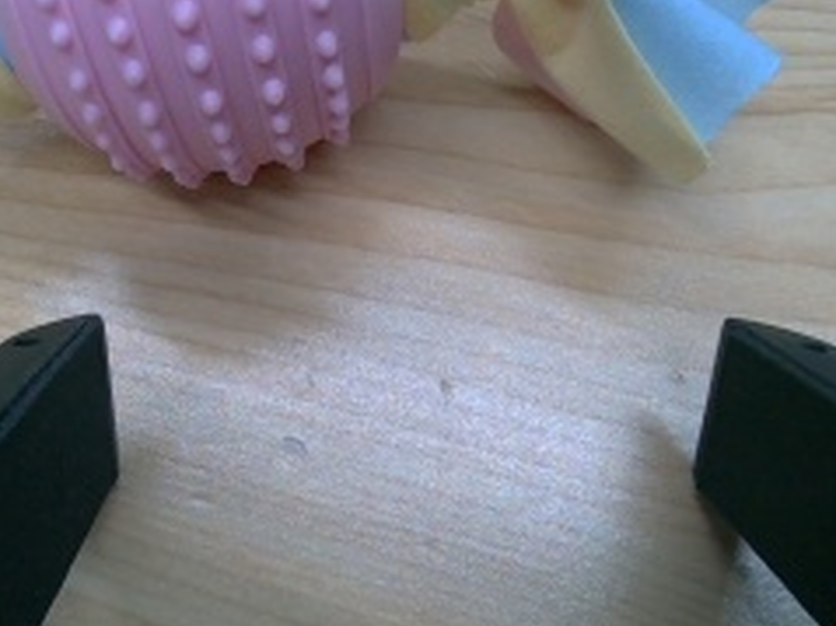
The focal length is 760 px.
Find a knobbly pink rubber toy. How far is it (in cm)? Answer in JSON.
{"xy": [204, 29], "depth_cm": 8.5}
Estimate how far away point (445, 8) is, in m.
0.11
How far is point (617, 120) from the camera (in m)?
0.11
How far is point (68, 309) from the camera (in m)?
0.11
